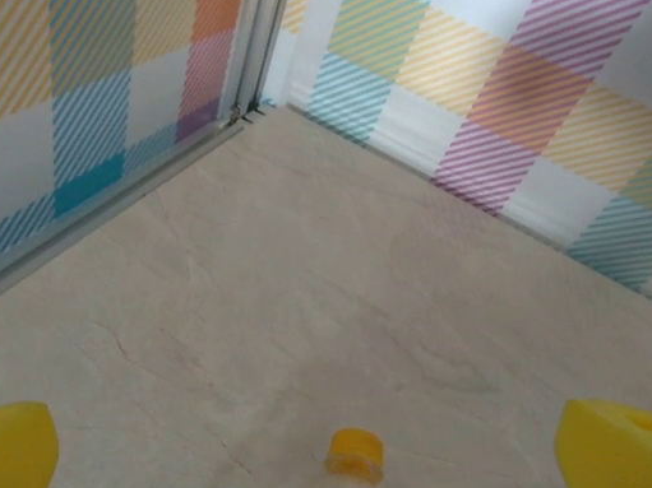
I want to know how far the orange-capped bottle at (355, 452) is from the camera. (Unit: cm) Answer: approx. 26.7 cm
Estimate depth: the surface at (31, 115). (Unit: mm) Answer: approx. 339 mm
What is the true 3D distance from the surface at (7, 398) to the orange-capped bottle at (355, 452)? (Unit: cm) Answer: approx. 19.3 cm
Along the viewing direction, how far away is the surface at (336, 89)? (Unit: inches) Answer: approx. 23.2 in
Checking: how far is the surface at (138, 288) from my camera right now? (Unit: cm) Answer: approx. 34.7 cm
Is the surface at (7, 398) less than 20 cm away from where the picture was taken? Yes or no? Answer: no
